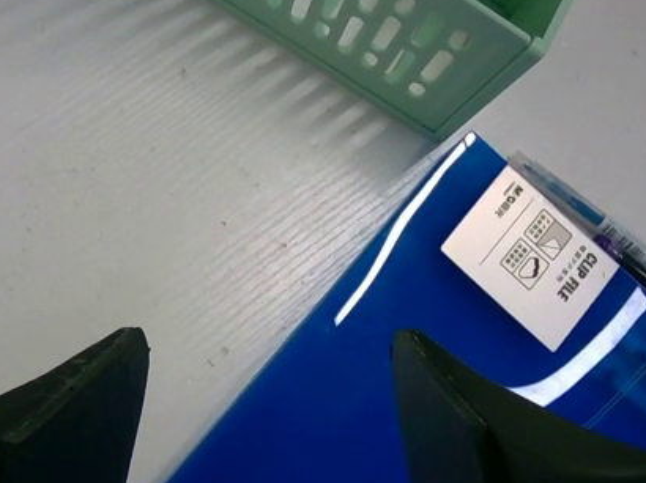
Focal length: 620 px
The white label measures 2.7 inches across.
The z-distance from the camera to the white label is 10.7 inches.
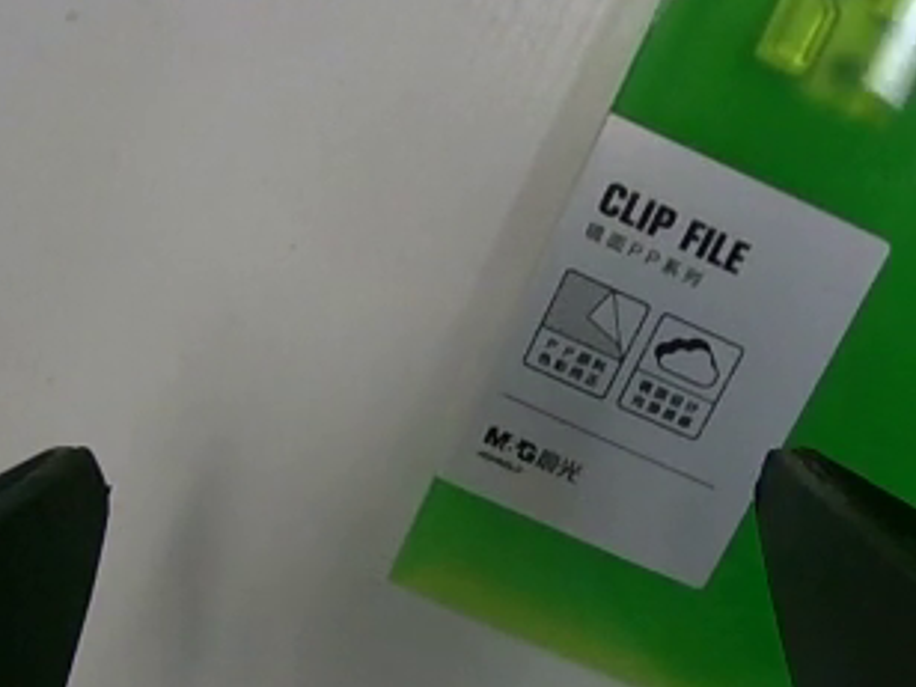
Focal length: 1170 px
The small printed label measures 2.1 inches across.
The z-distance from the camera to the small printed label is 8.3 inches.
